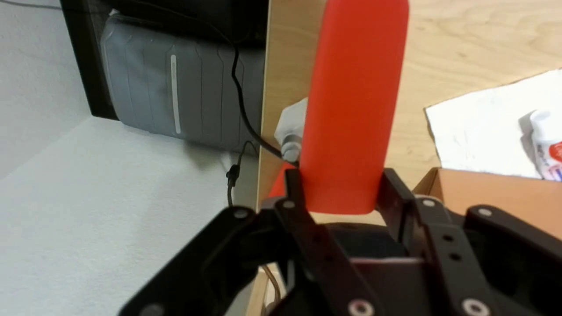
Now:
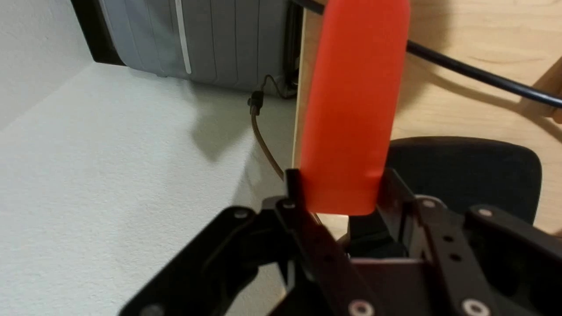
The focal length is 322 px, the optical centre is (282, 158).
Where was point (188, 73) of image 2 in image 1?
[177, 132]
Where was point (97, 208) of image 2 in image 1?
[87, 256]
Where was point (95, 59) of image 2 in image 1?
[92, 114]
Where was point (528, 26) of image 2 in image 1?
[397, 164]
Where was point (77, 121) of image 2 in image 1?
[73, 172]
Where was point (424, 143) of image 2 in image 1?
[343, 228]
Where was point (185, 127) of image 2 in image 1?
[172, 181]
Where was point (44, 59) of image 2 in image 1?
[47, 115]
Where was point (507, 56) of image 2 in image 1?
hidden
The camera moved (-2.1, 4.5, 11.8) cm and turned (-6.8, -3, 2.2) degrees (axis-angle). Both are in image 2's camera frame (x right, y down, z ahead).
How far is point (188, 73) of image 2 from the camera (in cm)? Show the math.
In image 1: (177, 132)
Lens distortion: small
Corrected for the turn = (177, 132) rotated by (6.8, 3, -2.2) degrees = (192, 97)
Parallax in y = 97 − 73 = 24 px
Pixels from centre = 97 − 158 = -61 px
Depth = (focal length × move down − pixels from centre × move ahead) / parallax = (322 × 4.5 − (-61) × 11.8) / 24 = (1449 − (-719.8)) / 24 = 2168.8 / 24 = 90.4 cm
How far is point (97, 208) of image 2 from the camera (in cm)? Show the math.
In image 1: (87, 256)
Lens distortion: small
Corrected for the turn = (87, 256) rotated by (6.8, 3, -2.2) degrees = (117, 220)
Parallax in x = 117 − 97 = 20 px
Pixels from centre = 117 − 282 = -165 px
Depth = (focal length × move right − pixels from centre × move ahead) / parallax = (322 × (-2.1) − (-165) × 11.8) / 20 = (-676.2 − (-1947)) / 20 = 1270.8 / 20 = 63.5 cm
